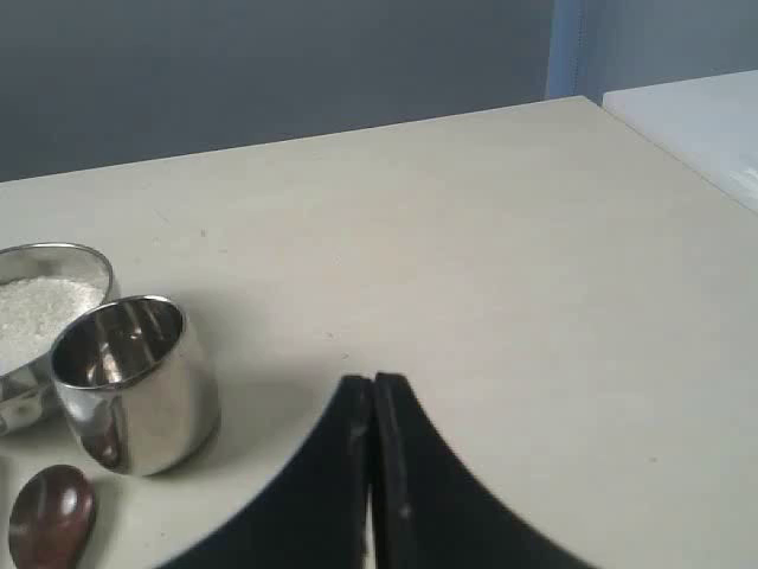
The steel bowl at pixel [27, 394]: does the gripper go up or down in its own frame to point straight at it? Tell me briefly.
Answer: It's down.
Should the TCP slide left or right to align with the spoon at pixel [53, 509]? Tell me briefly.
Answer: Should be left.
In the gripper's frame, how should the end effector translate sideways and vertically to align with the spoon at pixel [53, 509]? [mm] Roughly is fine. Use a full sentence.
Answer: It's 156 mm left and 142 mm down in the gripper's frame.
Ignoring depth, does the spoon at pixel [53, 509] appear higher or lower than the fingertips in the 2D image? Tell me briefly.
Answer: The spoon at pixel [53, 509] is lower in the 2D image.
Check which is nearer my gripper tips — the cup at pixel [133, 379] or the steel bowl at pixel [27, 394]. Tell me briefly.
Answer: Closer one's the cup.
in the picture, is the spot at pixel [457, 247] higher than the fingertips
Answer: Yes.
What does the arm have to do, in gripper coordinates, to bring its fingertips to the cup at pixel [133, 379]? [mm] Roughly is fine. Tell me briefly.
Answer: Shift 106 mm left, 69 mm down and 126 mm forward.
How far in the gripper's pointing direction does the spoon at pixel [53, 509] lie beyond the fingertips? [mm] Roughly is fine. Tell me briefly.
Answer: Roughly 127 mm.
